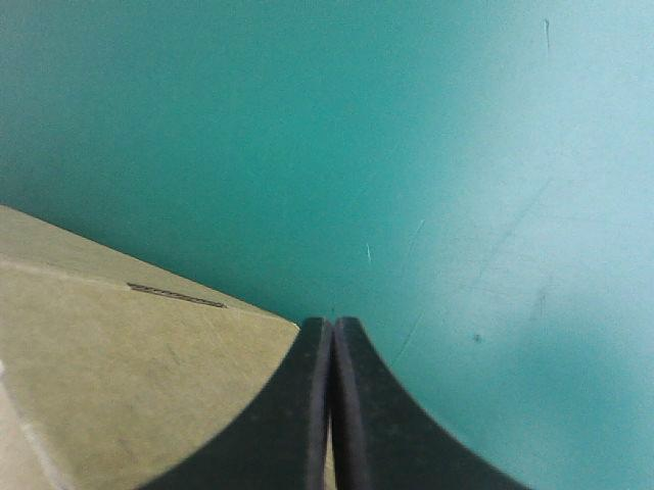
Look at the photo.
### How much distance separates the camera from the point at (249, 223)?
333 mm

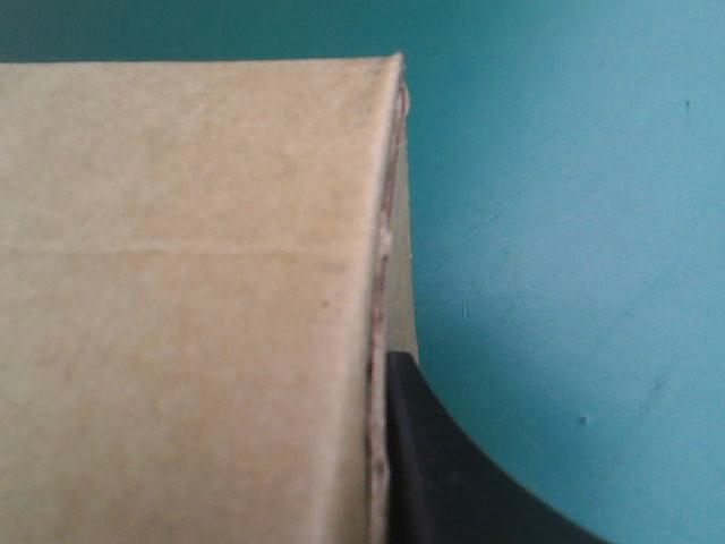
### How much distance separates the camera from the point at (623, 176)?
292 mm

